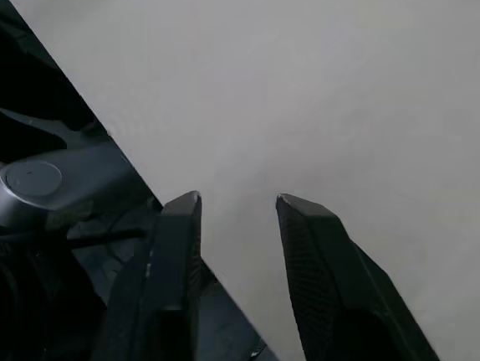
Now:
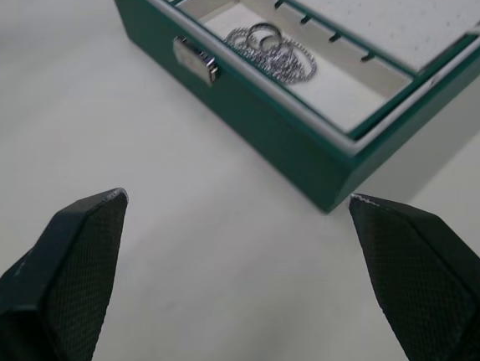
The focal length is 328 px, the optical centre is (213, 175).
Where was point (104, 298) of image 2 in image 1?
on the gripper
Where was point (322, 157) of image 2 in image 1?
out of view
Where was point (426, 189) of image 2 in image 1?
out of view
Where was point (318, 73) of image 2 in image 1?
out of view
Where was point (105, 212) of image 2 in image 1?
on the gripper
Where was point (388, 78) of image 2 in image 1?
out of view
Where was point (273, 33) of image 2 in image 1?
out of view
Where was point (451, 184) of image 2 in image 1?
out of view
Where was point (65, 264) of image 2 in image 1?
on the gripper
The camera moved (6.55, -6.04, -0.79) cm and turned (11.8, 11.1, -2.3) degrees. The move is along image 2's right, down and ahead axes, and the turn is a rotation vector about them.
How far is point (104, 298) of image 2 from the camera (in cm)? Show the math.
In image 1: it moves with the camera, so can't triangulate
Depth by eye ≈ 7.9 cm
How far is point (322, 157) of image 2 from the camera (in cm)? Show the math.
In image 1: out of view, so can't triangulate
Depth by eye ≈ 15.1 cm
